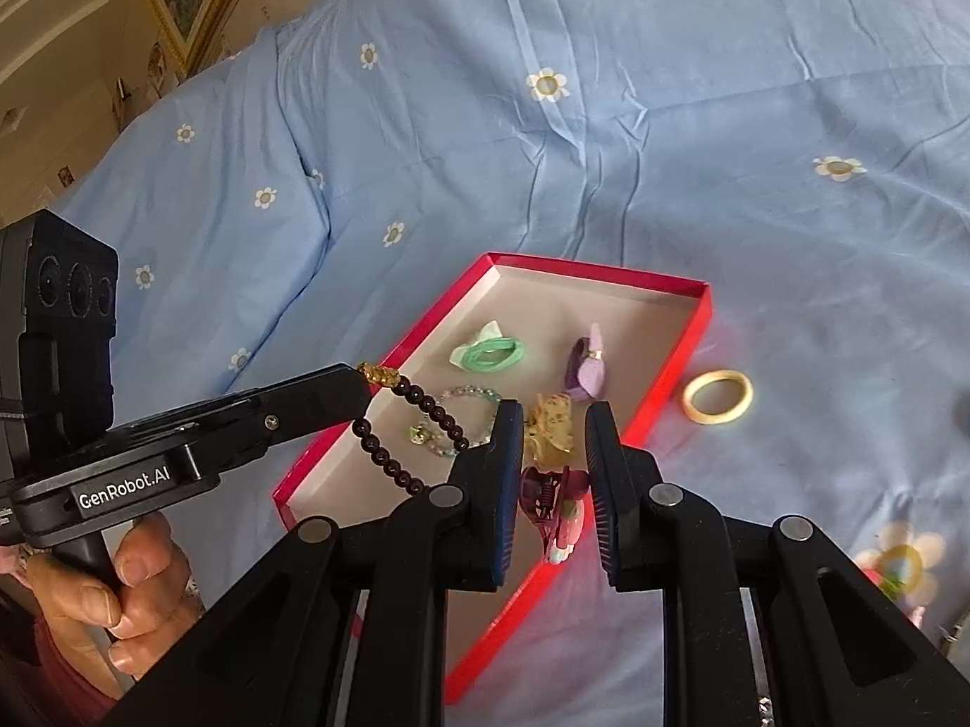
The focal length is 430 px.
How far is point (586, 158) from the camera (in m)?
0.473
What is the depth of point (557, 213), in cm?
46.6
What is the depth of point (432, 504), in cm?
7.5
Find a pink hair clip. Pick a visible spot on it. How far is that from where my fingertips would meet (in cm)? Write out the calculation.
Where the fingertips would meet: pixel (553, 420), depth: about 12.9 cm
Pink hair clip: pixel (585, 372), depth: about 25.0 cm
Forward = object depth - fingertip depth = 25.0 - 12.9 = 12.1 cm
Right of the fingertips: about 1.9 cm
Down from the fingertips: about 0.5 cm
Straight-line distance = sqrt(forward^2 + right^2 + down^2) = sqrt(12.1^2 + 1.9^2 + 0.5^2) = 12.3 cm
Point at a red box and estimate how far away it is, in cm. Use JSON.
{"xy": [652, 318], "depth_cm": 28.5}
